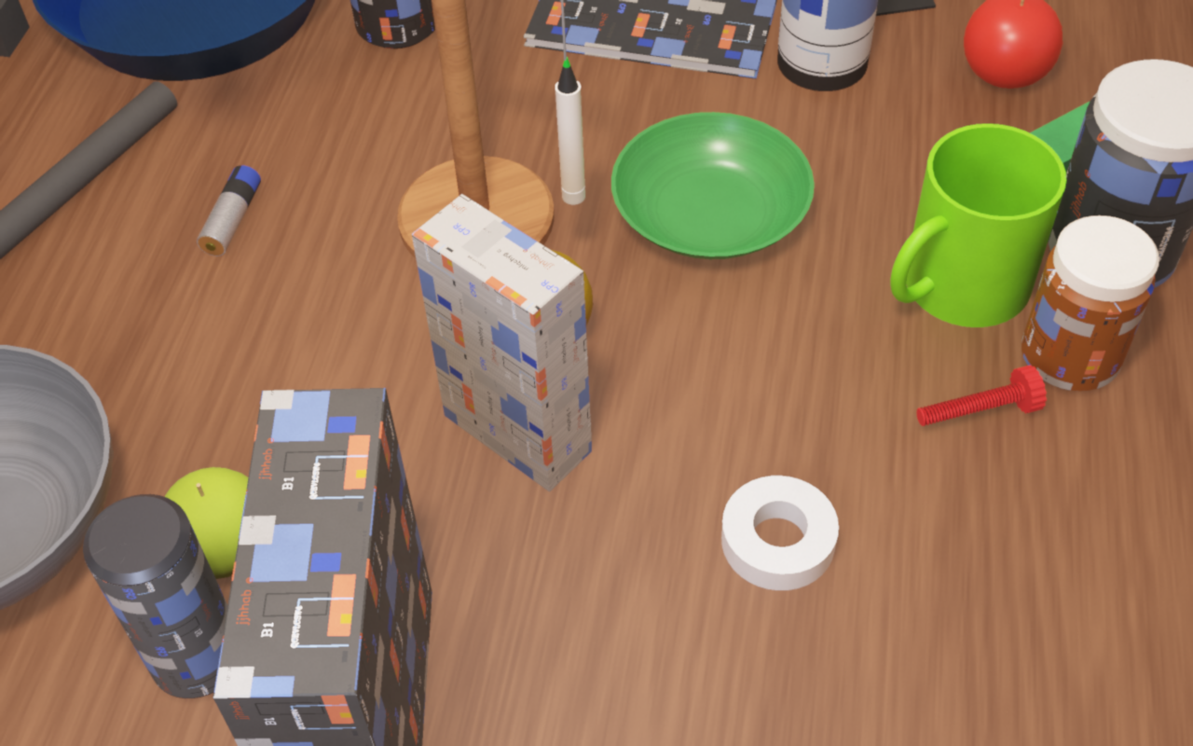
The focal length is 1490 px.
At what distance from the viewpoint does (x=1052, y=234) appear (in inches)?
39.49

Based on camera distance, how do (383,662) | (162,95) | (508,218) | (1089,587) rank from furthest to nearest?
(162,95)
(508,218)
(1089,587)
(383,662)

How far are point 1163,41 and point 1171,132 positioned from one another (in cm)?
29.4

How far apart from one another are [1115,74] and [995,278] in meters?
0.145

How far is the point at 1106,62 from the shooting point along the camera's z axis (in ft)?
3.719

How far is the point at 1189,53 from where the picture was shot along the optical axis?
1138 millimetres

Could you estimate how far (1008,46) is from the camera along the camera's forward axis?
1.071m

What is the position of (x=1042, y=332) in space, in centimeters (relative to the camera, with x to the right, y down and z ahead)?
(27.6, -2.5, 92.0)

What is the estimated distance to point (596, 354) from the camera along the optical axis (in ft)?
3.189

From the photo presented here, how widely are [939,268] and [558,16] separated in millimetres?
394

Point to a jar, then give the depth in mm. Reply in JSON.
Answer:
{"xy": [1136, 158], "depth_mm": 901}

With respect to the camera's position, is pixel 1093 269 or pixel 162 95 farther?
pixel 162 95

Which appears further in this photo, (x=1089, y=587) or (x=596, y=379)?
(x=596, y=379)

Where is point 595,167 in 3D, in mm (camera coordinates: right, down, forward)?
(-1, -149, 1079)

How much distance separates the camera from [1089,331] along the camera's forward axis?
892 millimetres

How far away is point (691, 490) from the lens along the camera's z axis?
35.63 inches

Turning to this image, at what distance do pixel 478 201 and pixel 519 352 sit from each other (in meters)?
0.236

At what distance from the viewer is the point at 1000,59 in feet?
3.536

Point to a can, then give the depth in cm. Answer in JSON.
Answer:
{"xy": [160, 590], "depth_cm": 73.7}
